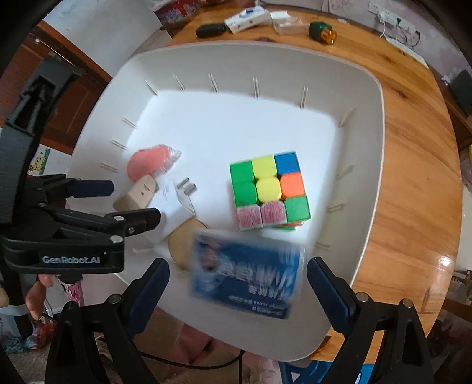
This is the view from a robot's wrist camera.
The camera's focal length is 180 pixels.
<question>closer one? the colour puzzle cube at pixel (268,184) / the white tray at pixel (225,127)
A) the white tray B) the colour puzzle cube</question>
<answer>B</answer>
<question>the colour puzzle cube at pixel (268,184) how wide
A) 11 cm B) 8 cm C) 4 cm D) 5 cm</question>
<answer>D</answer>
